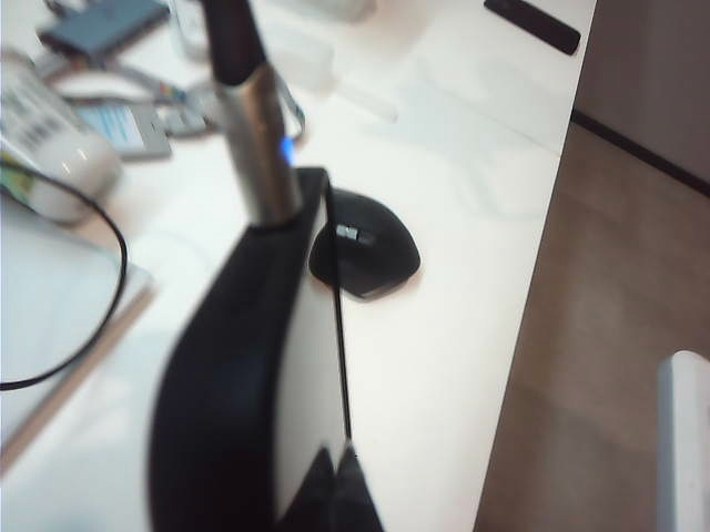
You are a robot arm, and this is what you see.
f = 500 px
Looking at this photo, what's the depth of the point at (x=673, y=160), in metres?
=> 2.206 metres.
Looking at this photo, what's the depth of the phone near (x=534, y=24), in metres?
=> 0.813 metres.
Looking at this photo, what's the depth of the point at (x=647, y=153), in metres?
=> 2.223 metres.
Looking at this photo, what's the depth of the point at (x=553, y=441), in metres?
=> 1.283 metres.
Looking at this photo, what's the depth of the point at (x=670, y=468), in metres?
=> 0.423 metres.
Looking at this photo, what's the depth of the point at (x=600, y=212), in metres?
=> 1.941 metres.
